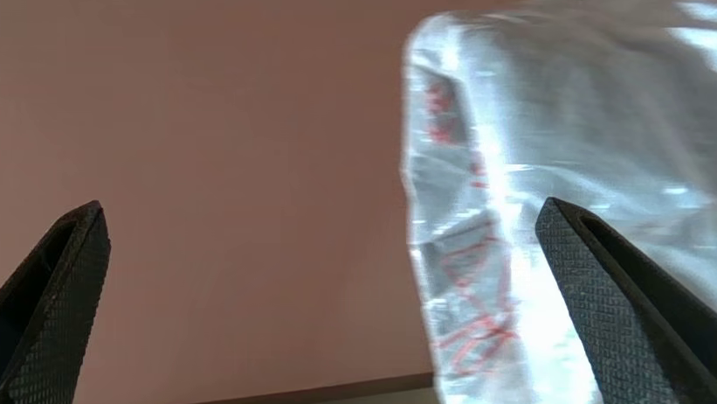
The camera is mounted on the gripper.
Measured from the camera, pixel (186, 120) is 28.7 in away.
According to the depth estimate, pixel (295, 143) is 29.7 in from the camera.
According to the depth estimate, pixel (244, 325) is 31.4 in from the camera.
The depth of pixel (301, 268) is 31.1 in.
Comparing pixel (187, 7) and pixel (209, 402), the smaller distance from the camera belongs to pixel (187, 7).
